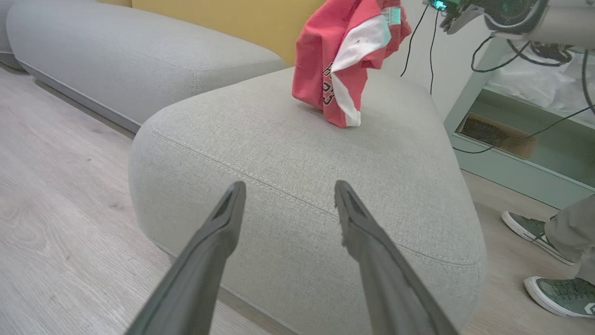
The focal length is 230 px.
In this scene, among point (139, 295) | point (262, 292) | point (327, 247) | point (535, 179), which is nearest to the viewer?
point (327, 247)

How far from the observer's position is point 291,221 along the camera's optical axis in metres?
0.271

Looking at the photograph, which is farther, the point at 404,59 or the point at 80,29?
the point at 404,59

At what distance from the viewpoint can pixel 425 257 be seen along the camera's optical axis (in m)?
0.249

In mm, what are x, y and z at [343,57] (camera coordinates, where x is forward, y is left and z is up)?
(323, -68, 145)

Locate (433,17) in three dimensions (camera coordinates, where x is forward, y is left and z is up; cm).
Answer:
(114.5, -71.5, 73.4)

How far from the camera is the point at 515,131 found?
1.123 m

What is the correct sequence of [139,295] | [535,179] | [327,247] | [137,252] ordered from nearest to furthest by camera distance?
[327,247]
[139,295]
[137,252]
[535,179]

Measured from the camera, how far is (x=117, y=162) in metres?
0.716

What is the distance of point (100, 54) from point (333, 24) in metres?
0.758

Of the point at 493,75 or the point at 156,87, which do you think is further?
the point at 493,75

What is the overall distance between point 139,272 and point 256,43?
100.3cm

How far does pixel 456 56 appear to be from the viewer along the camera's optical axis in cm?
118.0

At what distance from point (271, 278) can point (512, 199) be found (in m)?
1.375

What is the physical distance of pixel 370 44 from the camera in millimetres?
309

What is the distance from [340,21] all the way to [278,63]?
0.662 meters

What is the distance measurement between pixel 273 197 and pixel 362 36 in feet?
0.813

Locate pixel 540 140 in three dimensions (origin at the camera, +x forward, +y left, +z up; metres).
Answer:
(1.093, -1.247, 0.096)

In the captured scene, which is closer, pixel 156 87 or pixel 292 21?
pixel 156 87

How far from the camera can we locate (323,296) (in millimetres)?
282

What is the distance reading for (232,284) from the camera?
35.5 cm

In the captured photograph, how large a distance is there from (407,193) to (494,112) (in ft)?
4.070

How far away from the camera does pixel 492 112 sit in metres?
1.134
